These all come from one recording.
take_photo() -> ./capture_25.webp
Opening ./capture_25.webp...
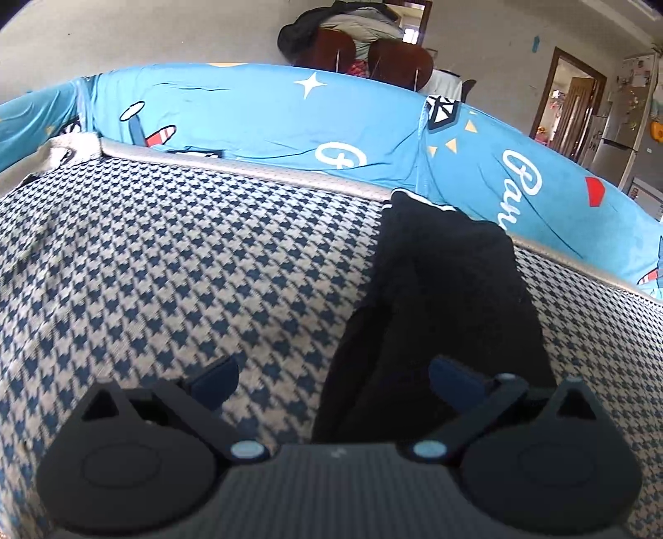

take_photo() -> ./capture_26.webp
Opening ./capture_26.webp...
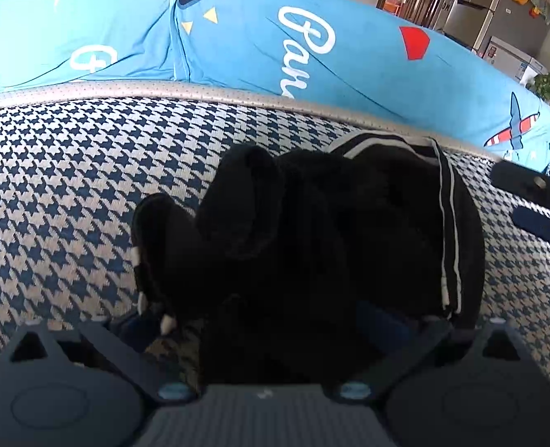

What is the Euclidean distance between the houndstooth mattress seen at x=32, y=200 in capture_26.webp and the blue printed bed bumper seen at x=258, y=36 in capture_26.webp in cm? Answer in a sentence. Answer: Measured point to point, the houndstooth mattress seen at x=32, y=200 in capture_26.webp and the blue printed bed bumper seen at x=258, y=36 in capture_26.webp are 33.4 cm apart.
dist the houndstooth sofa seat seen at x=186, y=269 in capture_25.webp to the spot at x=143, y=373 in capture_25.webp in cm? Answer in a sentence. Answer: The vector from the houndstooth sofa seat seen at x=186, y=269 in capture_25.webp to the spot at x=143, y=373 in capture_25.webp has a length of 11.3 cm.
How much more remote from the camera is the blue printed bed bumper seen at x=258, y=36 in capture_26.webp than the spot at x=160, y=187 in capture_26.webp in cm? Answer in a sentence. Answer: The blue printed bed bumper seen at x=258, y=36 in capture_26.webp is farther from the camera than the spot at x=160, y=187 in capture_26.webp by 9.7 cm.
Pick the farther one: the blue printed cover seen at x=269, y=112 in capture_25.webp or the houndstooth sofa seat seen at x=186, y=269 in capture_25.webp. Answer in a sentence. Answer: Of the blue printed cover seen at x=269, y=112 in capture_25.webp and the houndstooth sofa seat seen at x=186, y=269 in capture_25.webp, the more remote from the camera is the blue printed cover.
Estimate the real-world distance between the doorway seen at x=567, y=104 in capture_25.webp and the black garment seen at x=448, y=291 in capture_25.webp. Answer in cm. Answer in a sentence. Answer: Measured point to point, the doorway seen at x=567, y=104 in capture_25.webp and the black garment seen at x=448, y=291 in capture_25.webp are 511.2 cm apart.
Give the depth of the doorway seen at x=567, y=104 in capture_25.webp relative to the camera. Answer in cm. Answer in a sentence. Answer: The distance between the camera and the doorway seen at x=567, y=104 in capture_25.webp comes out to 303.1 cm.
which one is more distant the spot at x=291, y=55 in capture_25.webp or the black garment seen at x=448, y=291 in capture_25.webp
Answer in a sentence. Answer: Comparing the black garment seen at x=448, y=291 in capture_25.webp and the spot at x=291, y=55 in capture_25.webp, the more distant object is the spot at x=291, y=55 in capture_25.webp.
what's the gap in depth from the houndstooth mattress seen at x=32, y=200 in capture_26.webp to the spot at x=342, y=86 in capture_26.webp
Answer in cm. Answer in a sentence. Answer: From the viewpoint, the spot at x=342, y=86 in capture_26.webp is farther than the houndstooth mattress seen at x=32, y=200 in capture_26.webp by approximately 19.4 cm.
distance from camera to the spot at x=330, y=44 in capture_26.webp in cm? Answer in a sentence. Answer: The spot at x=330, y=44 in capture_26.webp has a depth from the camera of 37.2 cm.
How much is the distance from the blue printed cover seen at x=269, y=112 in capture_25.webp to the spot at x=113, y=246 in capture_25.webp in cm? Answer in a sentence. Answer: Taking depth into account, the blue printed cover seen at x=269, y=112 in capture_25.webp and the spot at x=113, y=246 in capture_25.webp are 31.3 cm apart.
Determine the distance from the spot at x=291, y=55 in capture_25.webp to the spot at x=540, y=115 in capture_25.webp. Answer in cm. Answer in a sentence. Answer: The distance of the spot at x=291, y=55 in capture_25.webp from the spot at x=540, y=115 in capture_25.webp is about 350.2 cm.
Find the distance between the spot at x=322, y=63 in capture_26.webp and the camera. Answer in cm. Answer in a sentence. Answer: The spot at x=322, y=63 in capture_26.webp lies at roughly 38.5 cm from the camera.
